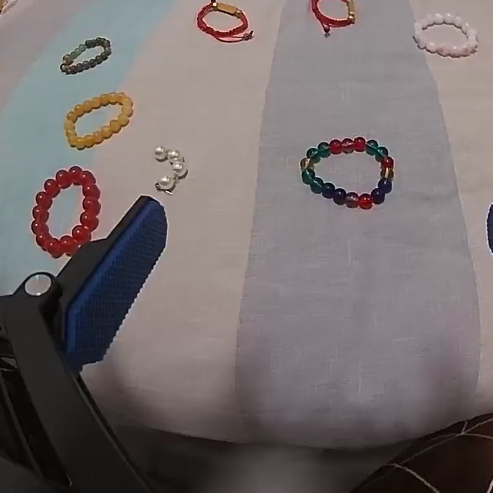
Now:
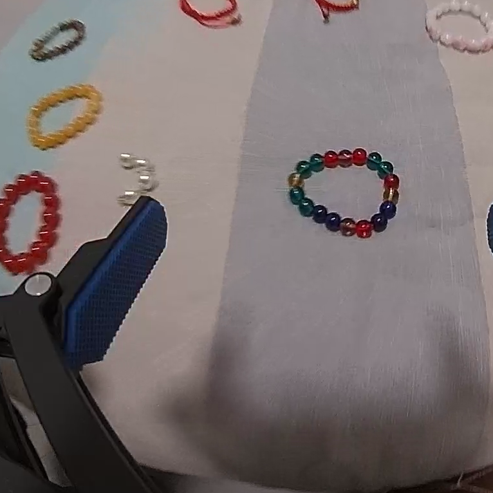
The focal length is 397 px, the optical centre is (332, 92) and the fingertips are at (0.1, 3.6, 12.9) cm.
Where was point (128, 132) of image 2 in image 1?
[158, 130]
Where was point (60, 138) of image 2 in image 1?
[97, 138]
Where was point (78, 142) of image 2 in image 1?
[113, 141]
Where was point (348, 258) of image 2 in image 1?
[353, 227]
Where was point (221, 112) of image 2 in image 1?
[241, 111]
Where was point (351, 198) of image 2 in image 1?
[354, 178]
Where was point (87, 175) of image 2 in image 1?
[123, 168]
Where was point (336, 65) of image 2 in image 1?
[337, 71]
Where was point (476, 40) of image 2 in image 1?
[458, 46]
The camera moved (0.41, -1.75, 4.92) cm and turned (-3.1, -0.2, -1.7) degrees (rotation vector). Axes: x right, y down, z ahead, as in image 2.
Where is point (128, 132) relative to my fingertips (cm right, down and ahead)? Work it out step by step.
In image 1: (158, 130)
Lens distortion: too large to triangulate
Depth by eye: about 26.1 cm
Right of the camera: about -14.8 cm
Down from the camera: about 3.0 cm
From the fingertips = (right, down, depth) - fingertips = (-14.8, 3.0, 26.1) - (0.1, 3.6, 12.9) = (-14.9, -0.6, 13.2) cm
Between the fingers? no
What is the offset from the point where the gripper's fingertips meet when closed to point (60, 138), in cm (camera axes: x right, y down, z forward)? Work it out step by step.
In image 1: (97, 138)
Lens distortion: too large to triangulate
Depth by eye: about 25.2 cm
Right of the camera: about -20.9 cm
Down from the camera: about 3.5 cm
From the fingertips = (right, down, depth) - fingertips = (-20.9, 3.5, 25.2) - (0.1, 3.6, 12.9) = (-21.0, -0.1, 12.3) cm
Between the fingers? no
